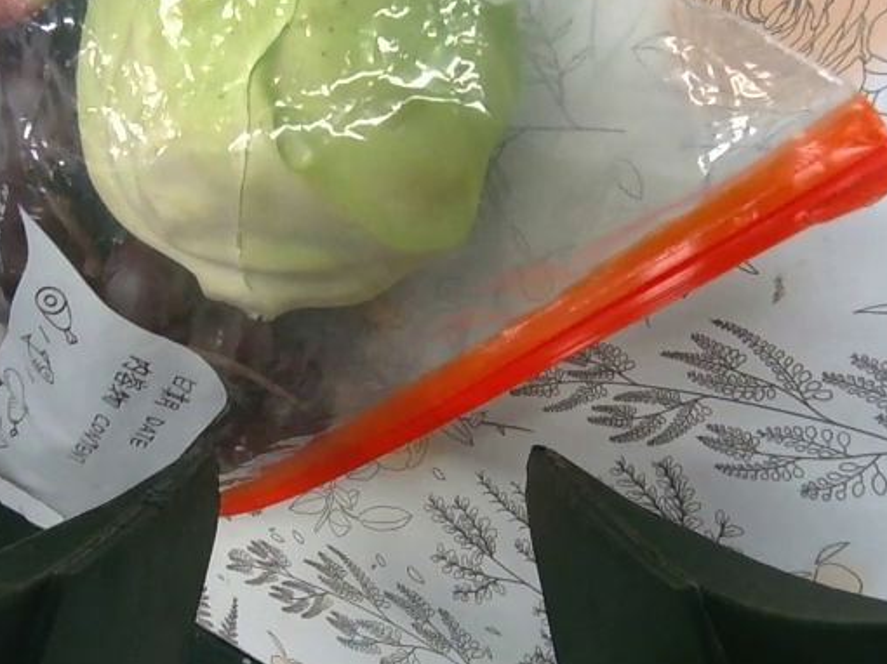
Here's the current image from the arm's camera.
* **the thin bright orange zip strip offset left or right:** 6 cm to the right.
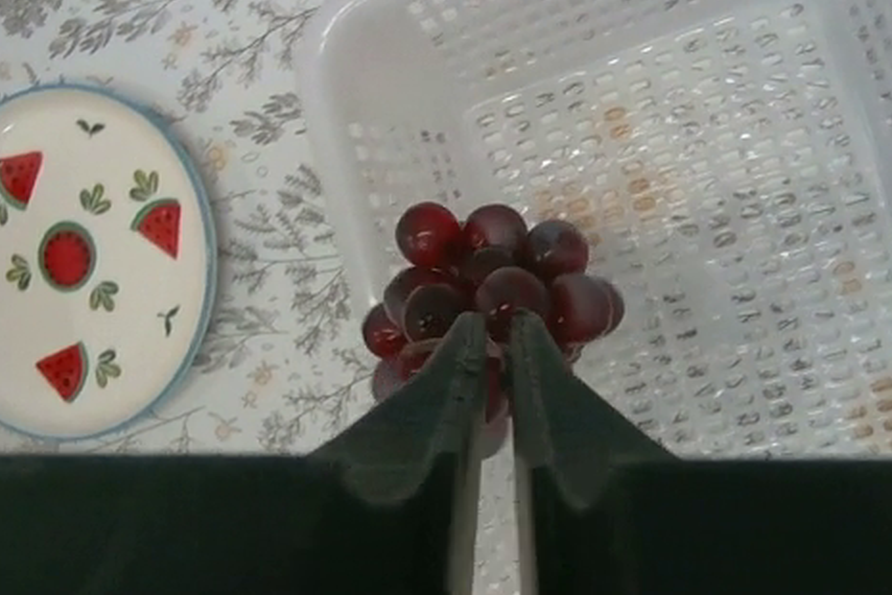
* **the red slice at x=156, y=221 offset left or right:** 20 cm to the left.
